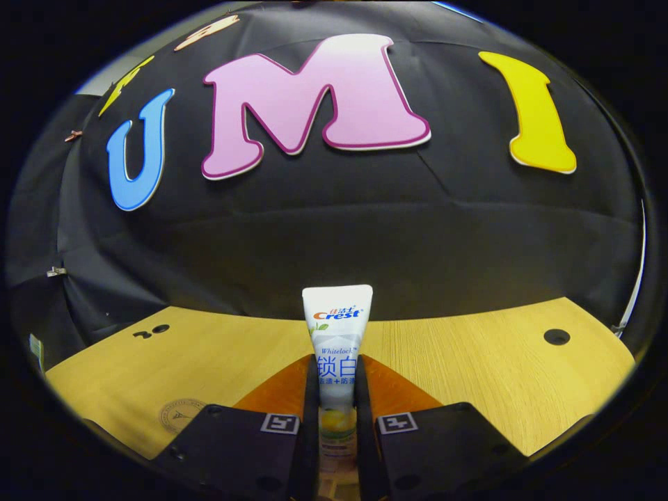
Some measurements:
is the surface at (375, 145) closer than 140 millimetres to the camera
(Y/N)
N
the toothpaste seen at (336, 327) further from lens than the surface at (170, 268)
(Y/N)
N
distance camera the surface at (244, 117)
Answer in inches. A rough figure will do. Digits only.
11
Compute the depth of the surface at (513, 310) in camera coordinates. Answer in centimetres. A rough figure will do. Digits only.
31
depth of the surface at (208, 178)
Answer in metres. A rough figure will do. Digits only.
0.32
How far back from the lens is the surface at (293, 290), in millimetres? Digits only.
400
